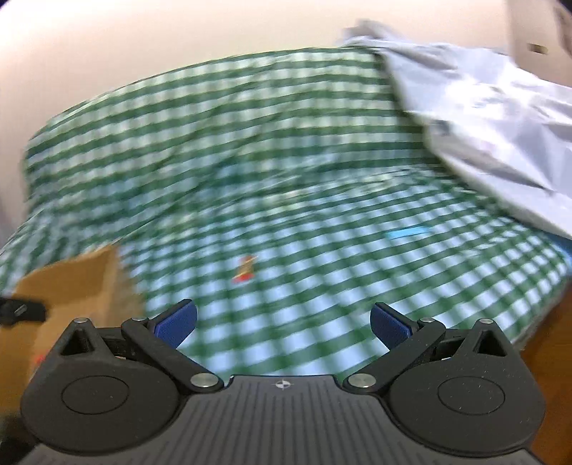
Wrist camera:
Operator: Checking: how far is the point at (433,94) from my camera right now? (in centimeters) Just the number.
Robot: 69.4
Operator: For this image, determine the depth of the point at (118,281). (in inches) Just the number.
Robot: 15.2
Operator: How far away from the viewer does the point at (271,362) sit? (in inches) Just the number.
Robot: 14.0
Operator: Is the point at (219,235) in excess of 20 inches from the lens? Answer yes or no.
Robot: Yes.
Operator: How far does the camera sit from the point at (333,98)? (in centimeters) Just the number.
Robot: 71.0
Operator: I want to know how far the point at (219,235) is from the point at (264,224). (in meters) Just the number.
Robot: 0.114
